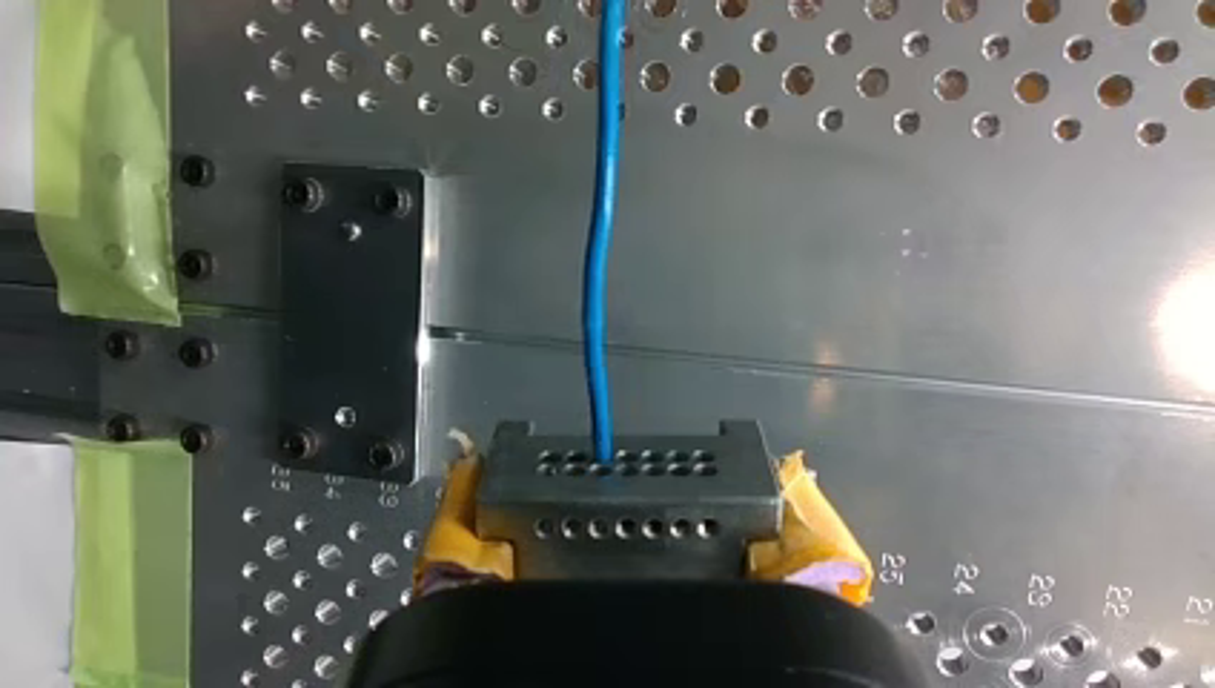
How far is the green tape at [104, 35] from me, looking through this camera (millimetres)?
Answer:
approximately 285 mm
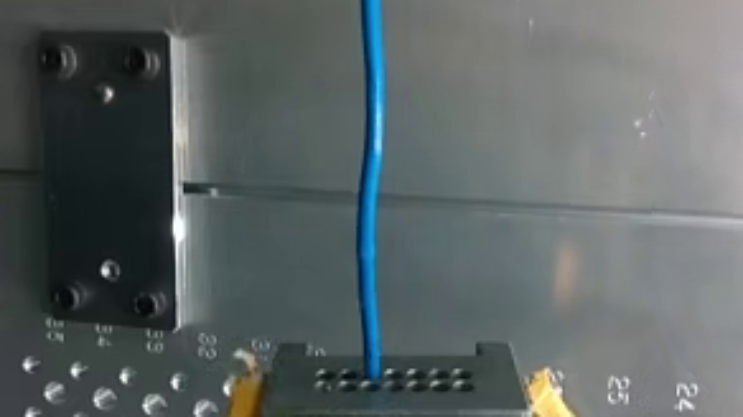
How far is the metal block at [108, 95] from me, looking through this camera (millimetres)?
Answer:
approximately 253 mm
